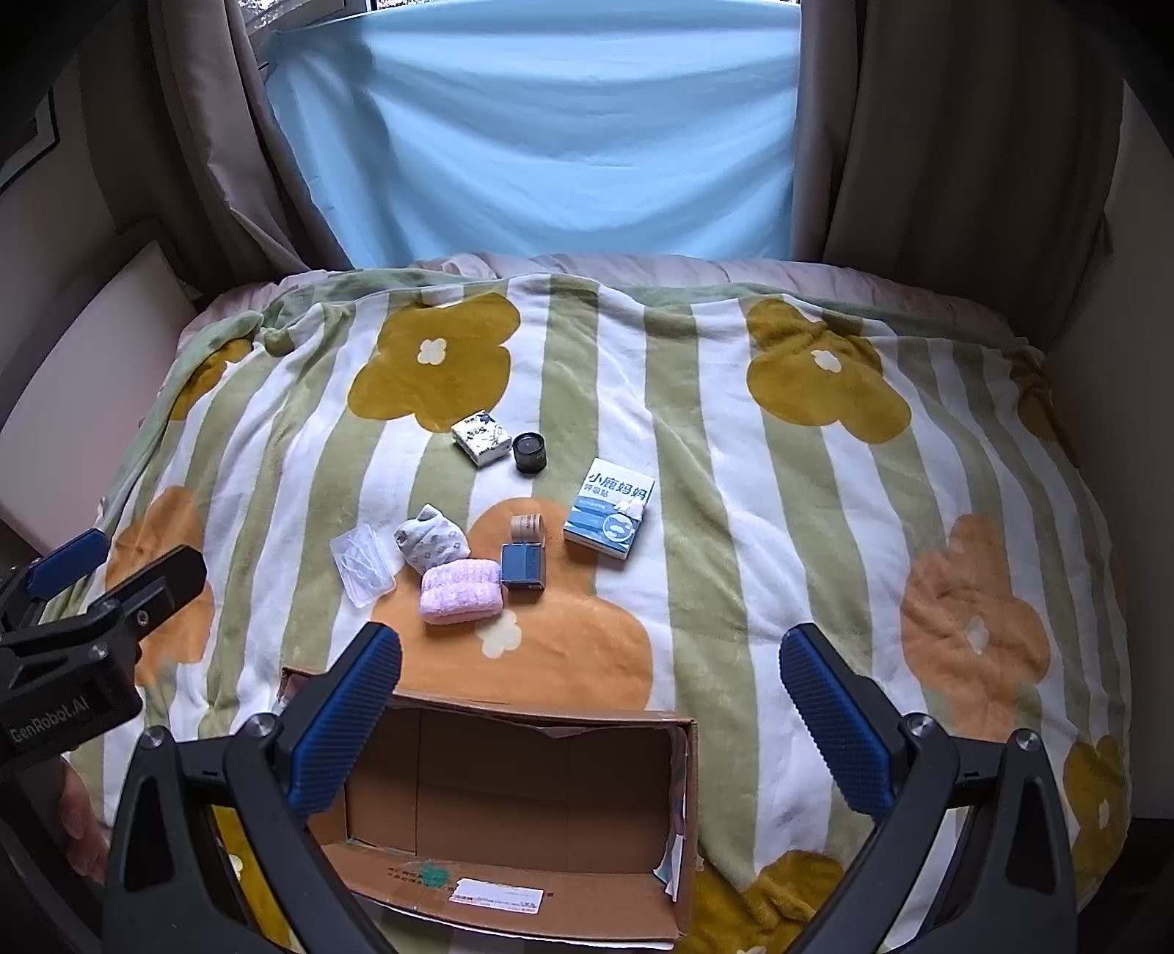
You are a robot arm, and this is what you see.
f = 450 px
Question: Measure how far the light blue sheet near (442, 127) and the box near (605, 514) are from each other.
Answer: Approximately 86.8 centimetres

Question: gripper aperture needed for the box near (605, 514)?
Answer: Approximately 6.8 centimetres

